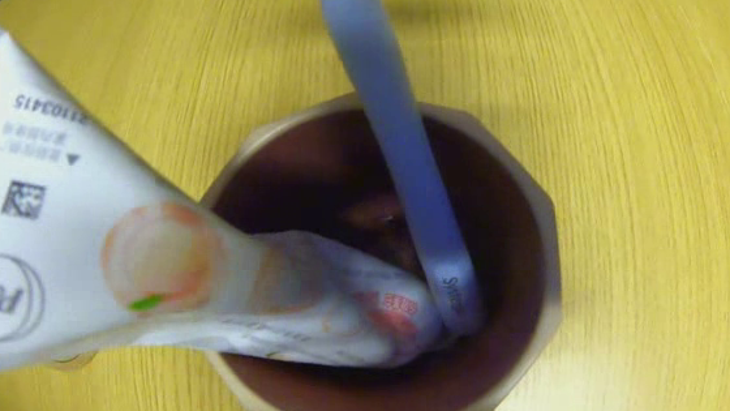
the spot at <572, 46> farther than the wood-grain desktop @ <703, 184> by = 29 mm.
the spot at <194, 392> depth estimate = 182 mm.
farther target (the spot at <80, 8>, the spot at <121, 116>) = The spot at <80, 8>.
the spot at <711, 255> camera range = 155 mm.
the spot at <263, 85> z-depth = 216 mm.
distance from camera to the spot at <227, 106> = 217 mm.
